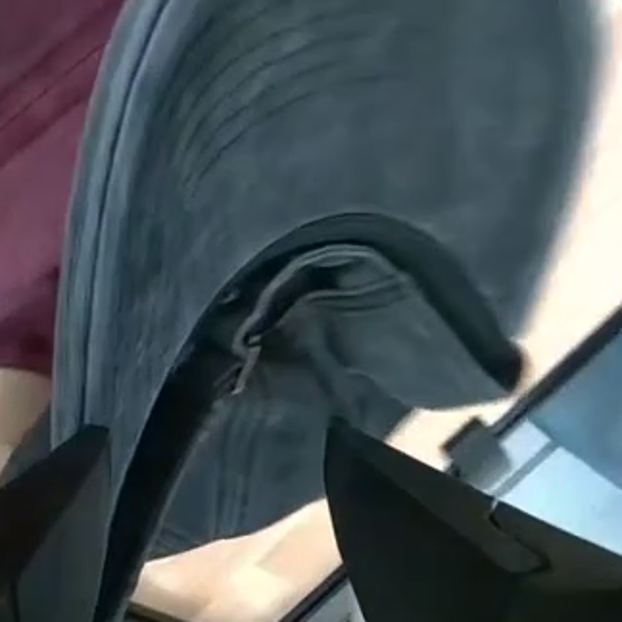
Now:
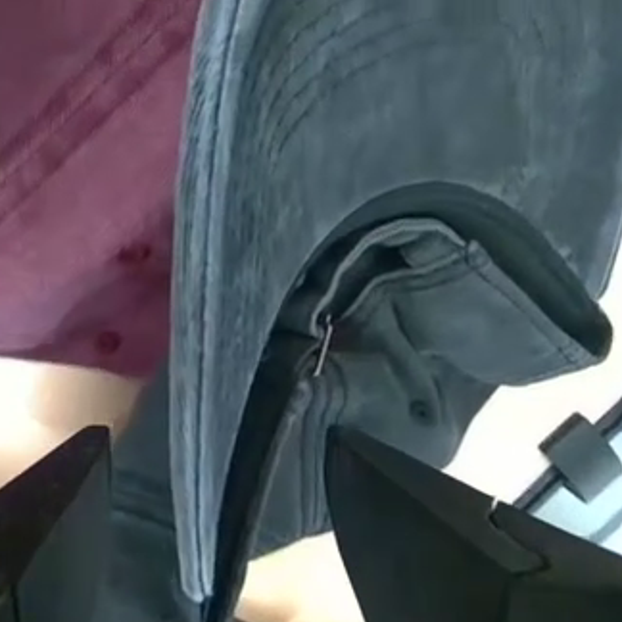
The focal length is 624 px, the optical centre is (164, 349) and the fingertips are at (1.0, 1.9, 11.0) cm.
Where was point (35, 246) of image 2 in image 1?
out of view
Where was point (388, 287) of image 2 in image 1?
[319, 304]
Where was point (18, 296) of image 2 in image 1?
out of view
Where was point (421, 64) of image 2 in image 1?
[363, 98]
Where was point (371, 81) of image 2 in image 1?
[309, 111]
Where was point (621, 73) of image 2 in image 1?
[558, 132]
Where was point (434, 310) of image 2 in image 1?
[362, 332]
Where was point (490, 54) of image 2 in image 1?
[434, 96]
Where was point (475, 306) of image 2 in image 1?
[401, 333]
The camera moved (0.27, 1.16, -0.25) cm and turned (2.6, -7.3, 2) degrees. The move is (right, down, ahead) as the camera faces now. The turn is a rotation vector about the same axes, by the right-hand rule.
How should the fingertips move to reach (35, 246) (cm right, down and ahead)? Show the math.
In image 1: out of view, so can't triangulate
Depth by eye ~ 15.1 cm
Right of the camera = (x - centre x) * depth / focal length = (35 - 164) * 15.1 / 624 = -3.1 cm
Down from the camera = (y - centre y) * depth / focal length = (246 - 349) * 15.1 / 624 = -2.5 cm
From the fingertips = (right, down, depth) - fingertips = (-3.1, -2.5, 15.1) - (1.0, 1.9, 11.0) = (-4.1, -4.4, 4.1) cm
Between the fingers? no
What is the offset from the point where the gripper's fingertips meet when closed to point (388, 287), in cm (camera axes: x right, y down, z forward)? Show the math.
In image 1: (319, 304)
Lens distortion: small
Without the rotation = (319, 304) rotated by (-2.6, 7.3, -2) degrees = (405, 324)
Disparity in y = 324 - 287 = 37 px
Pixels from centre = 324 - 349 = -25 px
Depth = (focal length * move down - pixels from centre * move ahead) / disparity = (624 * 1.16 - (-25) * (-0.25)) / 37 = (723.84 - 6.25) / 37 = 717.59 / 37 = 19.4 cm
Right of the camera = (x - centre x) * depth / focal length = (388 - 164) * 19.4 / 624 = 7.0 cm
Down from the camera = (y - centre y) * depth / focal length = (287 - 349) * 19.4 / 624 = -1.9 cm
From the fingertips = (right, down, depth) - fingertips = (7.0, -1.9, 19.4) - (1.0, 1.9, 11.0) = (6.0, -3.8, 8.4) cm
Between the fingers? no
